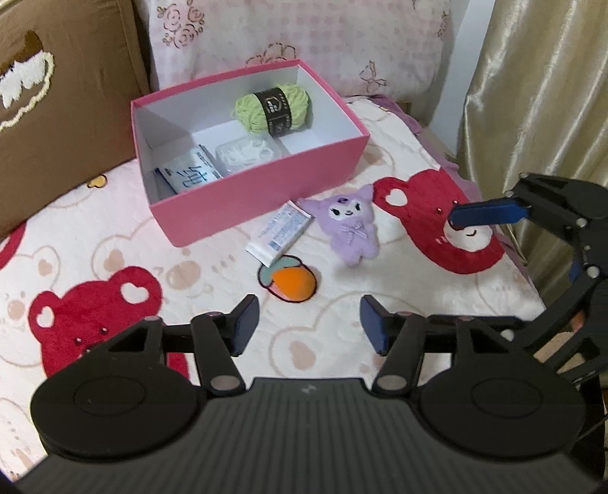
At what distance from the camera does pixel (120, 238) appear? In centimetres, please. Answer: Depth: 34.3 centimetres.
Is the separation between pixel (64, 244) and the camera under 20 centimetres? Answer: no
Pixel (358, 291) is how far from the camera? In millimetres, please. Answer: Looks like 362 millimetres.
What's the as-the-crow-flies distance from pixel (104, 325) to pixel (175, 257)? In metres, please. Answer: Best guess: 0.140 metres.
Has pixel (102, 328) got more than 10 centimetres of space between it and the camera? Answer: yes
